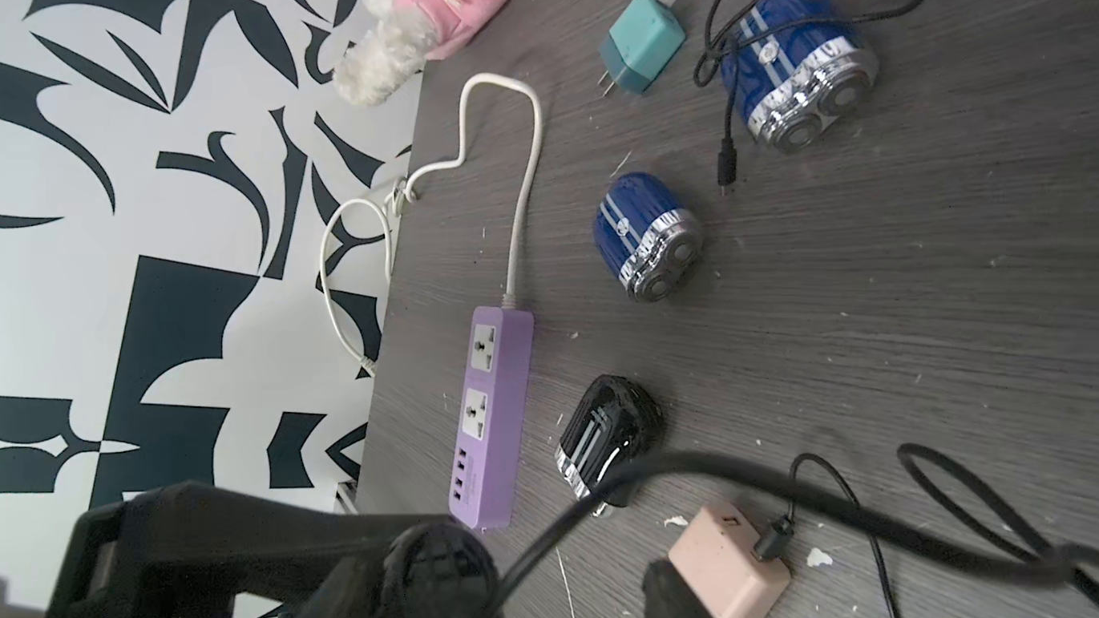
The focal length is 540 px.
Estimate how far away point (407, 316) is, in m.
0.673
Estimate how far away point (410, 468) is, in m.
0.597
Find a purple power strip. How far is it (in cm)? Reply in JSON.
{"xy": [493, 395], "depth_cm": 41.8}
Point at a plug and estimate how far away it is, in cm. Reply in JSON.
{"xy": [643, 41], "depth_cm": 34.1}
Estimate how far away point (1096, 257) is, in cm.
17.5
